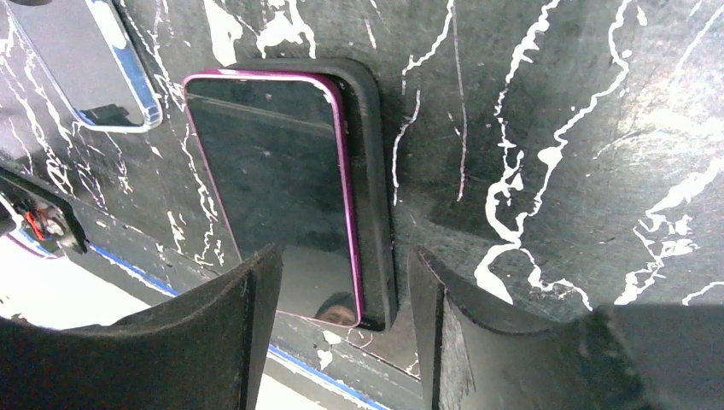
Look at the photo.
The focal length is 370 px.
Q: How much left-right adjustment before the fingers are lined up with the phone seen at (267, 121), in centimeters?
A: 3.0 centimeters left
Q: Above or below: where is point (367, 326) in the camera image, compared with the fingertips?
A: below
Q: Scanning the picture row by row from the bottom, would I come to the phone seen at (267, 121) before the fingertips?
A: no
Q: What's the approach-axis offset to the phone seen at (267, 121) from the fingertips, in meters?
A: 0.042 meters
